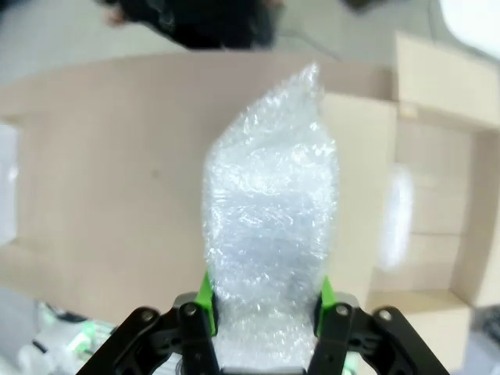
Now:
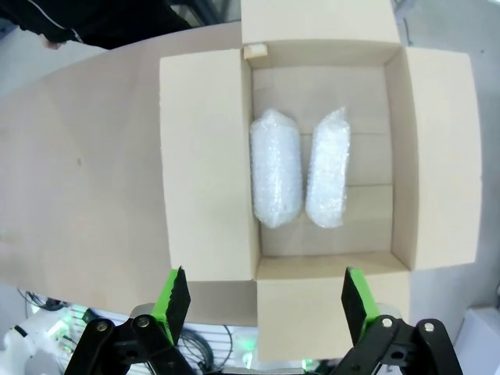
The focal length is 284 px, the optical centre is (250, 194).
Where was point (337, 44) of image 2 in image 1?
[458, 118]
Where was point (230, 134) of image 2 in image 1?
[377, 189]
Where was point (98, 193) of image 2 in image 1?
[179, 214]
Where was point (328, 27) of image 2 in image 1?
[458, 103]
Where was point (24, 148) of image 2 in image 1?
[71, 144]
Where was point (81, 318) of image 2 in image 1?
[107, 332]
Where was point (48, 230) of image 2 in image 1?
[98, 245]
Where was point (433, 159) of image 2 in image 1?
out of view
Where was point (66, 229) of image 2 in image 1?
[126, 247]
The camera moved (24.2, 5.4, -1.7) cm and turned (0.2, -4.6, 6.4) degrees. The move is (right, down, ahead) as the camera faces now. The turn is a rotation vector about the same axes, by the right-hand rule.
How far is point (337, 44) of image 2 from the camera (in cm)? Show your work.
In image 1: (458, 118)
Lens distortion: too large to triangulate
Depth: about 37.2 cm
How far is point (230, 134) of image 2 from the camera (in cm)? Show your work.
In image 1: (377, 189)
Lens distortion: too large to triangulate
Depth: about 38.8 cm
